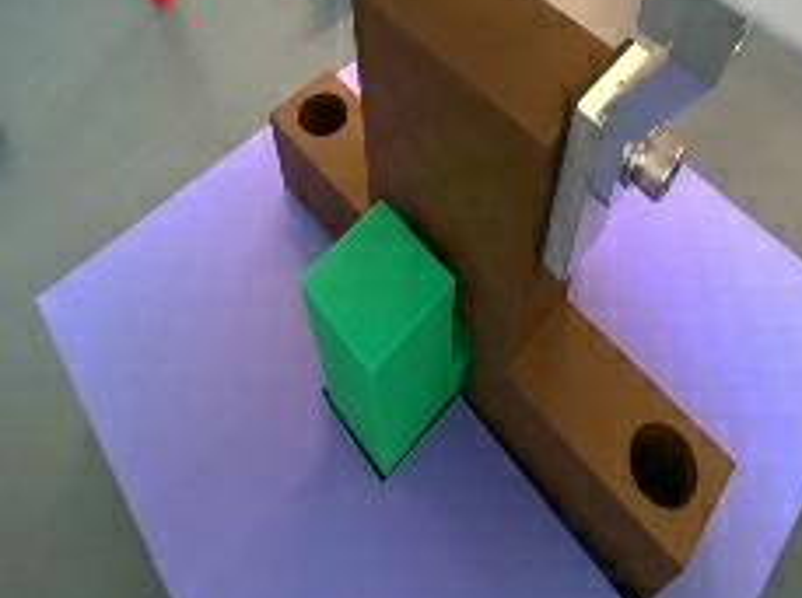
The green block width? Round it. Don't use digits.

Six centimetres.

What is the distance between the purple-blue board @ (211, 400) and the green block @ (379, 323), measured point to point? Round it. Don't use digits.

Eight centimetres.

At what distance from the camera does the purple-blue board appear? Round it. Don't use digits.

Nineteen centimetres.

